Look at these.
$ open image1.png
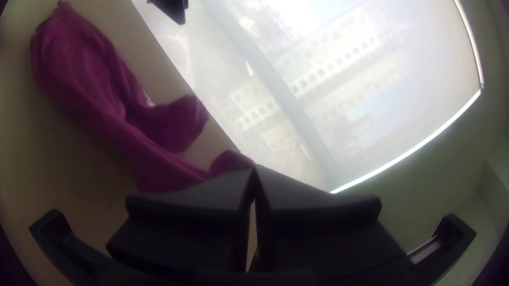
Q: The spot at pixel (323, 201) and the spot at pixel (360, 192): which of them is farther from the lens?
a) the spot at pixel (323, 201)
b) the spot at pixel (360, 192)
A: b)
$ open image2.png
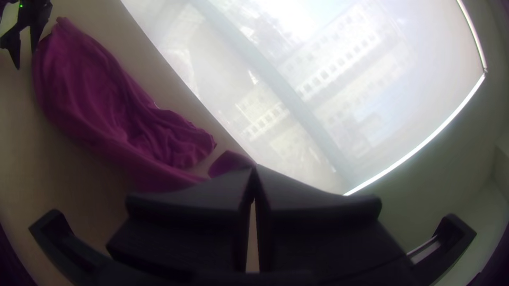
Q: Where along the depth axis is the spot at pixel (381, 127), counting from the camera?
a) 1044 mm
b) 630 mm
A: b)
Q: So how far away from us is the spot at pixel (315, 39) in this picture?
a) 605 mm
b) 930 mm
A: a)
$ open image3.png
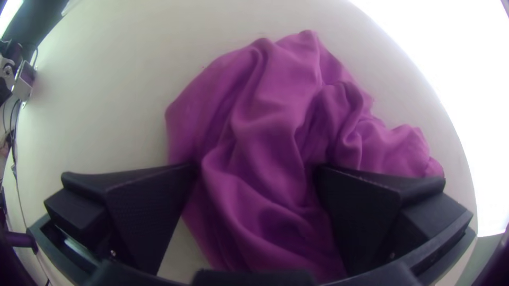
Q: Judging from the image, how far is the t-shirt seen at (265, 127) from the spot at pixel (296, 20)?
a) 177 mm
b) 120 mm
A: a)
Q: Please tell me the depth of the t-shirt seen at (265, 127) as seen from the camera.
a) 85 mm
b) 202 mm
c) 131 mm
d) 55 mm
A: a)
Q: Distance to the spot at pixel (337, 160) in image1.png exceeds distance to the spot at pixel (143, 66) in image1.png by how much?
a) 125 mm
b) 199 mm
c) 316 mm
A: c)
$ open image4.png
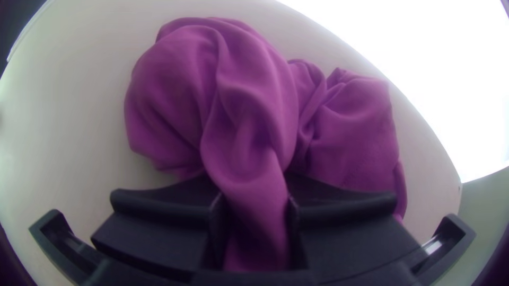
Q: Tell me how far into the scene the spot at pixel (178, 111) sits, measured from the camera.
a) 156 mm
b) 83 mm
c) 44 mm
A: b)
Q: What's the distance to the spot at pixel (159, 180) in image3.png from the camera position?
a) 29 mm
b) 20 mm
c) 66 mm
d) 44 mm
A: c)
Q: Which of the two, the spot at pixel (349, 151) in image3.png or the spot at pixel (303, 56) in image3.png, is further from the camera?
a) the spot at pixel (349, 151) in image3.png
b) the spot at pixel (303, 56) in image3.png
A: b)
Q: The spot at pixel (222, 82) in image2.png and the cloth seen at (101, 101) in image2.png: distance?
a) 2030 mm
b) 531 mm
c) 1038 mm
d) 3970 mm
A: b)
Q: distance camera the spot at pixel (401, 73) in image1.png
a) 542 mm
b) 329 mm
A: a)
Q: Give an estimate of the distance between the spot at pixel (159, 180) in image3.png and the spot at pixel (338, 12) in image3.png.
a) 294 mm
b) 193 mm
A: a)
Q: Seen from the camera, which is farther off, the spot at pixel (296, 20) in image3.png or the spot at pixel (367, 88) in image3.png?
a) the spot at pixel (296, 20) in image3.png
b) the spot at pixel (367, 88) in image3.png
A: a)
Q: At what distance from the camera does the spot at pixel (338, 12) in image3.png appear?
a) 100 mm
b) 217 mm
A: b)
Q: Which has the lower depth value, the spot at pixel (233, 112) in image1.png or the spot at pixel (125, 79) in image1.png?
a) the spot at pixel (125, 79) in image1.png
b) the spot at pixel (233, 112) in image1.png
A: a)
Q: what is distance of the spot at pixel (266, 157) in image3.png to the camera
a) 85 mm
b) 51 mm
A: a)
